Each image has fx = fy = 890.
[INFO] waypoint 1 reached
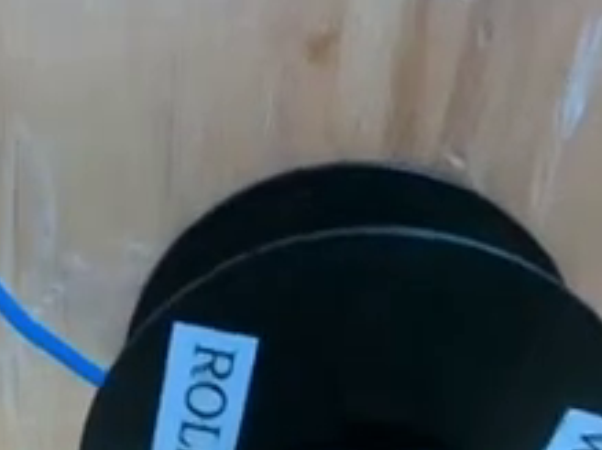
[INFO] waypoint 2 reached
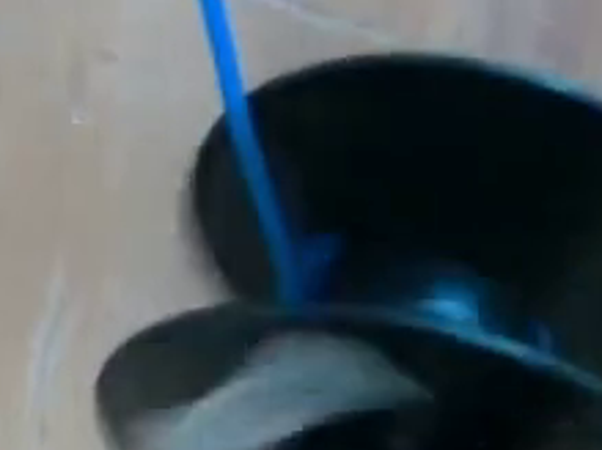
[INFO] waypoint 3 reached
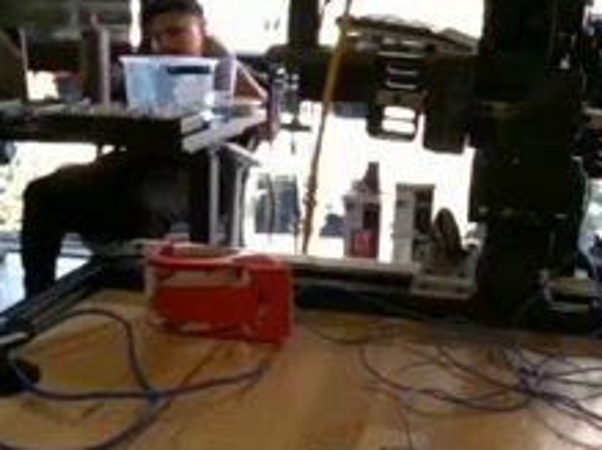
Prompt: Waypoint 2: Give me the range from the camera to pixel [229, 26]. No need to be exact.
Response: roughly 0.12 m

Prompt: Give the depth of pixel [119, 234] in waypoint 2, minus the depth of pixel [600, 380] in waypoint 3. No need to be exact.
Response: -0.53 m

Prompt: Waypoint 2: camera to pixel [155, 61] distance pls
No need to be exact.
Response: roughly 0.12 m

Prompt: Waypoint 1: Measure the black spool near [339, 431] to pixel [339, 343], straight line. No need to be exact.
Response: roughly 0.01 m

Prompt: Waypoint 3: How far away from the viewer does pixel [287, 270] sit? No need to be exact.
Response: roughly 0.69 m

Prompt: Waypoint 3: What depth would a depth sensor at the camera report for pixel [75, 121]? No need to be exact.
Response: roughly 2.35 m

